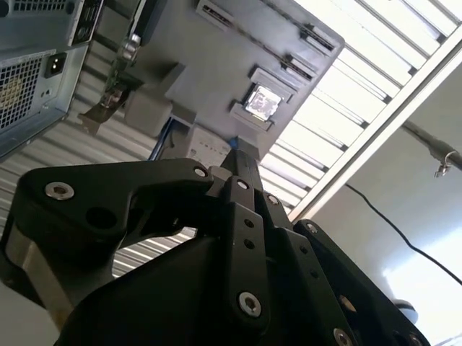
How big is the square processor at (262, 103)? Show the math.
Physical size ~ 3.4 cm
Endpoints: (255, 116), (270, 90)
Apparent size = sqrt((270 - 255)**2 + (116 - 90)**2) = 30 px
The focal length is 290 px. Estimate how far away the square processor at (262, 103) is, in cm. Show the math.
Depth = focal length * physical size / apparent size = 290 * 3.4 / 30 = 32.9 cm
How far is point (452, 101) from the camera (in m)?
0.684
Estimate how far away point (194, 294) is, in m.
0.067
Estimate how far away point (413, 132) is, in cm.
57.3
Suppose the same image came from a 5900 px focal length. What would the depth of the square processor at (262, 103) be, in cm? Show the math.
Depth = focal length * physical size / apparent size = 5900 * 3.4 / 30 = 668.7 cm
